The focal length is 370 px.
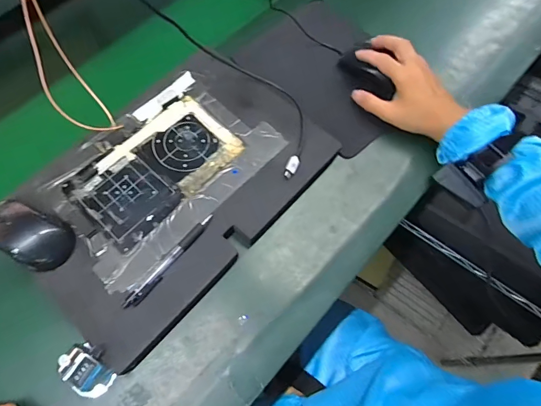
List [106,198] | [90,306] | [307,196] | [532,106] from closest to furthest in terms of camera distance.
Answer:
[90,306]
[106,198]
[307,196]
[532,106]

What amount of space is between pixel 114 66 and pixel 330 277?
565 millimetres

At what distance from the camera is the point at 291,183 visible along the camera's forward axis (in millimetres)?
478

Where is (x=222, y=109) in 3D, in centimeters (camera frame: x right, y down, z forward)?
(-6.8, -13.1, 51.8)

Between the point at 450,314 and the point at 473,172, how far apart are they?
611 mm

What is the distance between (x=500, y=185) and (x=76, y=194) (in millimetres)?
519

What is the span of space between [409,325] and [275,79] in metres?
0.75

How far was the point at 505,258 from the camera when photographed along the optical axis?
1.928ft

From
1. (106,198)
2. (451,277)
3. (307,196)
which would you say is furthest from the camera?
(451,277)

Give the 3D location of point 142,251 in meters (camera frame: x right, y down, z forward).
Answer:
(-0.151, 0.057, 0.431)

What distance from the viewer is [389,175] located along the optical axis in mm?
529

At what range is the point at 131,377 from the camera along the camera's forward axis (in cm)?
39.8

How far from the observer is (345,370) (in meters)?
0.57

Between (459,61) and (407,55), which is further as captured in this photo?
(459,61)

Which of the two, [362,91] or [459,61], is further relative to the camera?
[459,61]

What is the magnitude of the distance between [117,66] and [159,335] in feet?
1.75

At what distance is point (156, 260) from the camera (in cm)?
42.6

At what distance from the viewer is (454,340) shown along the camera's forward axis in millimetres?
970

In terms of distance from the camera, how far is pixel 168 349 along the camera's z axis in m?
0.42

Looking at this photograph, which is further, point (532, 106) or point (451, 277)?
point (451, 277)

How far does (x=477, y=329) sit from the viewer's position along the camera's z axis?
94.6cm

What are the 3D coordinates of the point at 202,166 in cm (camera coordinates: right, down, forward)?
(-9.0, -4.8, 48.1)
